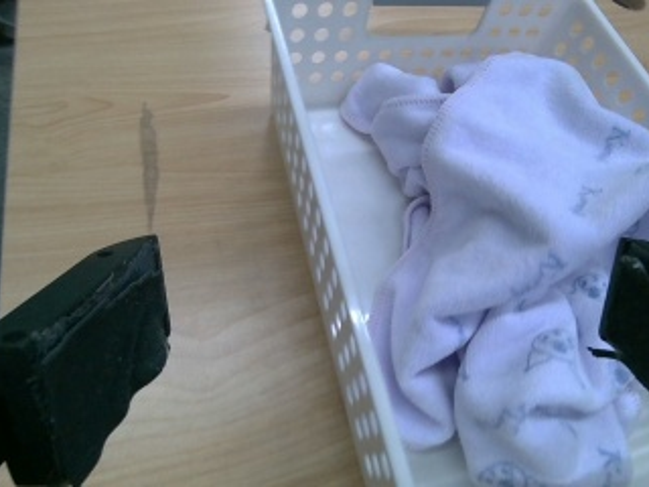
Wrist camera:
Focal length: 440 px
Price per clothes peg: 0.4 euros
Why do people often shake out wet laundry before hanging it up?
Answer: Shaking it out helps loosen wrinkles so it dries smoother.
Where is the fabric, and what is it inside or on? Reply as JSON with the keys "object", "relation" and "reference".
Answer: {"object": "fabric", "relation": "in", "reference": "basket"}
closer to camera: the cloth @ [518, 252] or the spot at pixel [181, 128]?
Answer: cloth @ [518, 252]
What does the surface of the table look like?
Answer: It has a light wood grain with a dark, streaky mark on it.
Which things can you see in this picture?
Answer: I can see a wooden table, a plastic basket, a piece of fabric and the dark gripper fingers.
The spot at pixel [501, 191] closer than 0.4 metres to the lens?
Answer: Yes.
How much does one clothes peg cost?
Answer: One clothes peg costs 0.4 euros.
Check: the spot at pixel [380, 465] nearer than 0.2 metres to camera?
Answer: Yes.
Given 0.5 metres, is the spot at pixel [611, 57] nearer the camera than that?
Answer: Yes.
